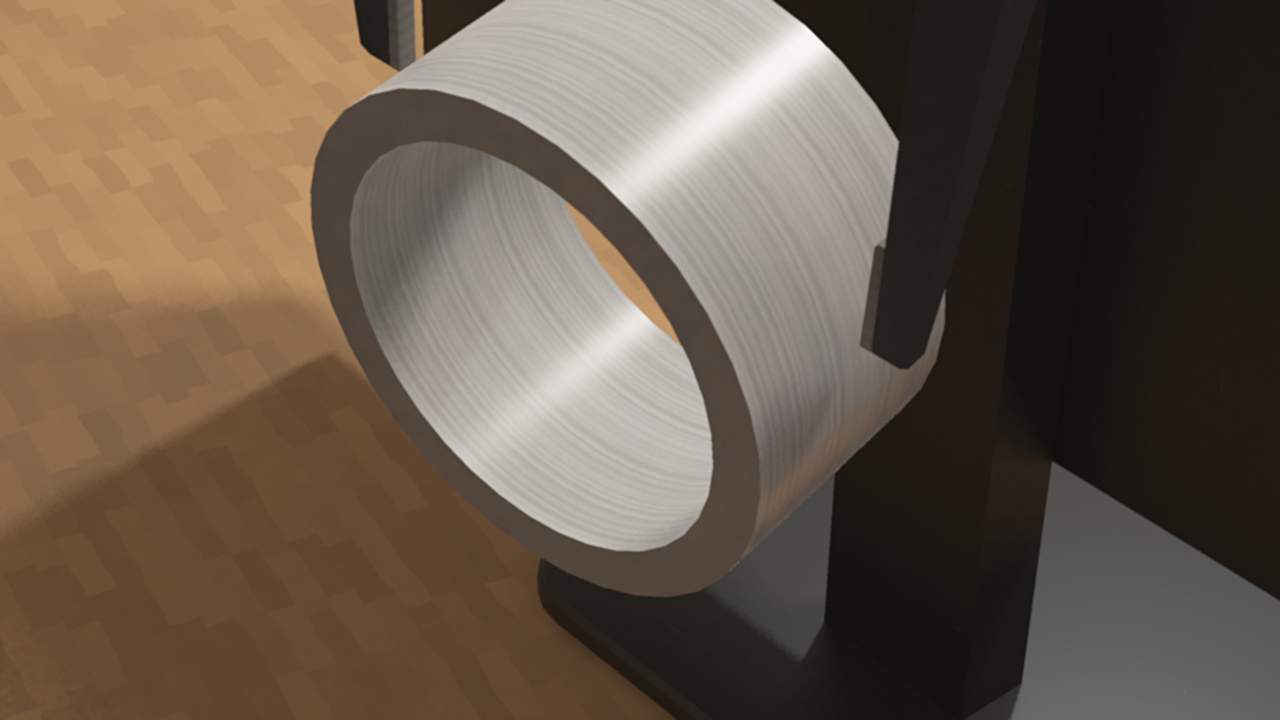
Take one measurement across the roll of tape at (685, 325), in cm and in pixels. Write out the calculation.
Actual size ≈ 9.0 cm
Edge pixels: (454, 35), (815, 489)
Size in pixels = √((815 - 454)² + (489 - 35)²) = 580 px
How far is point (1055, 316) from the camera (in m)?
0.615
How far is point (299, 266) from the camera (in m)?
0.887
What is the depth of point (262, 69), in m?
1.012
